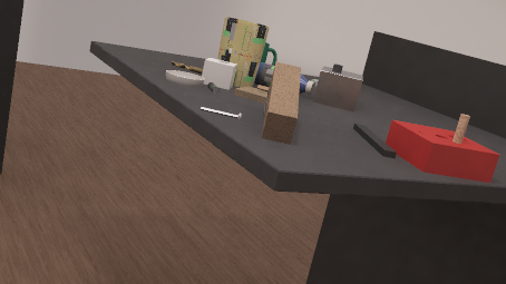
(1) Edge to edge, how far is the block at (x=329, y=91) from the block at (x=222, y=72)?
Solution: 19.4 cm
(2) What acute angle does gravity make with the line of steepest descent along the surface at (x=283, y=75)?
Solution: 73°
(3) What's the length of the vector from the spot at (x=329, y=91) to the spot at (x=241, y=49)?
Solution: 22.7 cm
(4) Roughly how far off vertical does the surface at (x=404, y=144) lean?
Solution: 0°
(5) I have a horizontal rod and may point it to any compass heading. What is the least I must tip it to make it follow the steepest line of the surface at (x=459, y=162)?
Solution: 90°
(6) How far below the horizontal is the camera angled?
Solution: 13°
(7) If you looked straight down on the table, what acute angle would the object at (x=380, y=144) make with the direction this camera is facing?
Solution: 9°
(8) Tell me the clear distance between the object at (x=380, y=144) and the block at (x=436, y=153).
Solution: 0.9 cm
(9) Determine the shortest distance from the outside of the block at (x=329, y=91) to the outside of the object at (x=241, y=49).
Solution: 13.9 cm
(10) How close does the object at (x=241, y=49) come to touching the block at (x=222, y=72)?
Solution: 1.2 cm
